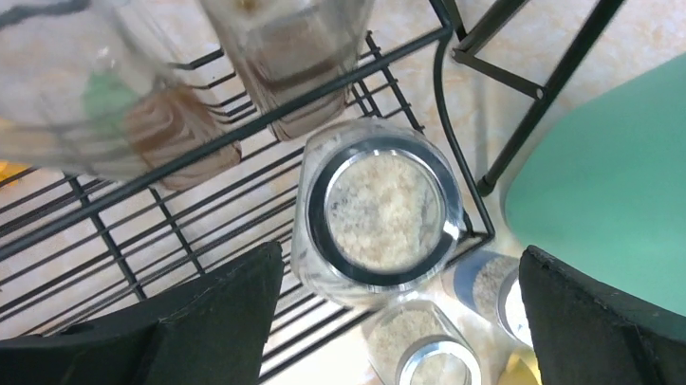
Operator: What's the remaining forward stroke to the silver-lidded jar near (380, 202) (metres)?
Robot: It's 0.035 metres.
